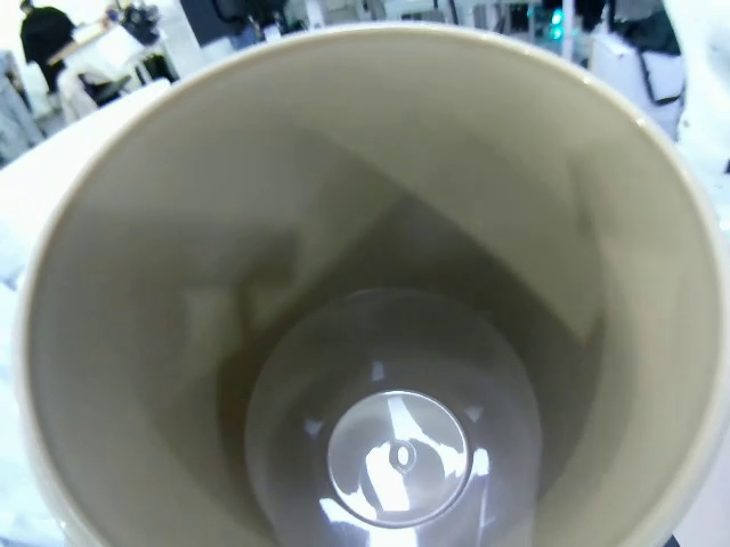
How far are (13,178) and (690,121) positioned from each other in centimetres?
149.3

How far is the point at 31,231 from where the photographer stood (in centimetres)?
62.2

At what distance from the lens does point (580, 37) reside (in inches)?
71.63

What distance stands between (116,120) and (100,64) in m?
2.949

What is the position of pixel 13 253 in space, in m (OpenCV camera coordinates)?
(-0.694, -0.053, 0.605)

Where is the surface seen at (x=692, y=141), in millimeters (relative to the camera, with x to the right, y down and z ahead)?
(397, -168, 368)

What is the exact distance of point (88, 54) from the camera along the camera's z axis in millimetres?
2650

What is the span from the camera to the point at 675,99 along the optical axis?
157.9 cm

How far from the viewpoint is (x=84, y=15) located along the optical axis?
289.3 cm

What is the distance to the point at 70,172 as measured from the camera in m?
0.723

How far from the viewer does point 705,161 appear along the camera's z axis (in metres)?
0.361

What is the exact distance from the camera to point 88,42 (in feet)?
8.449

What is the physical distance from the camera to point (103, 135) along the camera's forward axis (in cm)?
80.8

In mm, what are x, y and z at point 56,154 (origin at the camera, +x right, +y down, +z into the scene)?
(-806, -330, 835)
